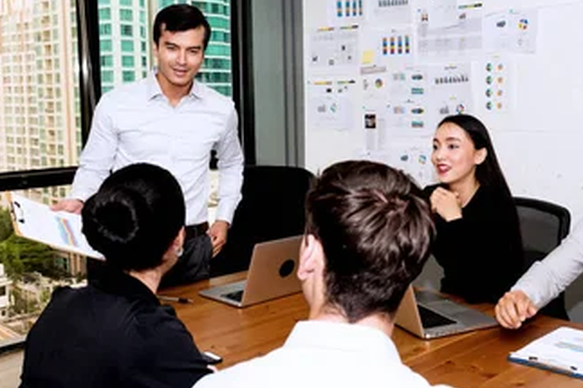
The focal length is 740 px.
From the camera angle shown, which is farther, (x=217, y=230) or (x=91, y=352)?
(x=217, y=230)

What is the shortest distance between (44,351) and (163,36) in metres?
1.74

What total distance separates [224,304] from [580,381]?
1066 millimetres

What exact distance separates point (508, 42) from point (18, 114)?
2571mm

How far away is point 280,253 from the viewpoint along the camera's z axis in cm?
224

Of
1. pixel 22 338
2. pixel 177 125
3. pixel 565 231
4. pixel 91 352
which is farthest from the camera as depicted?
pixel 22 338

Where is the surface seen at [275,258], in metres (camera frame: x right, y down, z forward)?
(-0.05, 0.19, 2.23)

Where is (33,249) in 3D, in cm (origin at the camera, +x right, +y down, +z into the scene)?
(-143, 31, 424)

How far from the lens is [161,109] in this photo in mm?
3071

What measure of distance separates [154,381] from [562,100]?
253 centimetres

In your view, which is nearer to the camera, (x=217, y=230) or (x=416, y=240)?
(x=416, y=240)

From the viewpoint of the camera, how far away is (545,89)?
332 centimetres

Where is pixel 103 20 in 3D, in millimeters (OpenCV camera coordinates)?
(-1050, -975, 4165)

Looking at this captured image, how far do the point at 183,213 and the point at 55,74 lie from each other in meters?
2.79

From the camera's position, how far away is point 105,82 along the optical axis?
4.19 metres

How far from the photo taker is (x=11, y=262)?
4176 millimetres

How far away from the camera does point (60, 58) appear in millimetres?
4089

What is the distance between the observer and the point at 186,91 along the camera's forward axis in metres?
3.11

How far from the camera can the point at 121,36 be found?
14.0ft

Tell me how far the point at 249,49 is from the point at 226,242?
6.08 feet

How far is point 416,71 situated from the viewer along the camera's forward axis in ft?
12.6

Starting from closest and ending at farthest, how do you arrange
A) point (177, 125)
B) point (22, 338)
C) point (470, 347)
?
point (470, 347), point (177, 125), point (22, 338)

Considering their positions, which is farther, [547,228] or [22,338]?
[22,338]
